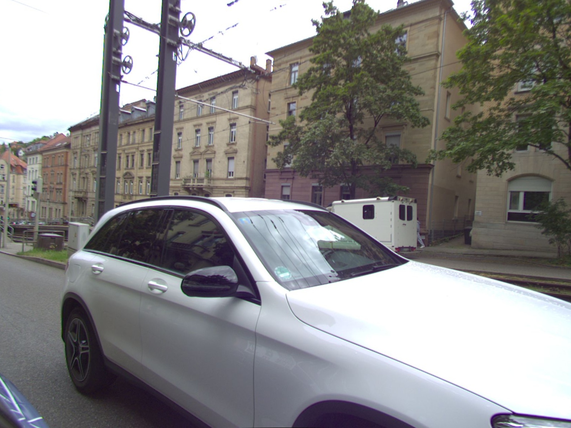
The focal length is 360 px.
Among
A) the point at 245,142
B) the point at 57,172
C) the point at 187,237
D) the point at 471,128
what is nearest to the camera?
the point at 187,237

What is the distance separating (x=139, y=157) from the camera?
48.3 m

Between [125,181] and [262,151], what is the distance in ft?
84.3

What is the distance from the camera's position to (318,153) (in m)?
20.6

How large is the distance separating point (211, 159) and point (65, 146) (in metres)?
52.7

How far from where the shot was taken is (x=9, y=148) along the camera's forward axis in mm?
17999

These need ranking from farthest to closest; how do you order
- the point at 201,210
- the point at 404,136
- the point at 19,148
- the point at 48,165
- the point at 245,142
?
the point at 48,165, the point at 245,142, the point at 404,136, the point at 19,148, the point at 201,210

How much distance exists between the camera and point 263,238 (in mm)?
3689

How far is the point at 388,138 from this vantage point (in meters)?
24.5

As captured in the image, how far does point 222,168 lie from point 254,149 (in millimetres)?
4164

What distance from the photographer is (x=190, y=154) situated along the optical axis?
40.3 m

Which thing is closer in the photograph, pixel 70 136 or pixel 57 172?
pixel 57 172

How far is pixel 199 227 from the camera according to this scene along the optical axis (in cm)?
337

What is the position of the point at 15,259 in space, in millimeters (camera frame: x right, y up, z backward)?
(-10439, -1705, -13828)

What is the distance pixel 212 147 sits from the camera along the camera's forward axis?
124ft

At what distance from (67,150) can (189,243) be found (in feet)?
253

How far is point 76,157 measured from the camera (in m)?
64.3

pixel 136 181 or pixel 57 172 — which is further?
pixel 57 172

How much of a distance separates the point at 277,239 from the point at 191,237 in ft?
3.22

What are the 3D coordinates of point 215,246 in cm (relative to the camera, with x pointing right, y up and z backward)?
(-85, -38, -429)

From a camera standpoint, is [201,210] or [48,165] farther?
[48,165]

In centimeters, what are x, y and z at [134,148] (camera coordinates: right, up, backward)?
(-2085, 880, -4922)

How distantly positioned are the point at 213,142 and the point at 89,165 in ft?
111
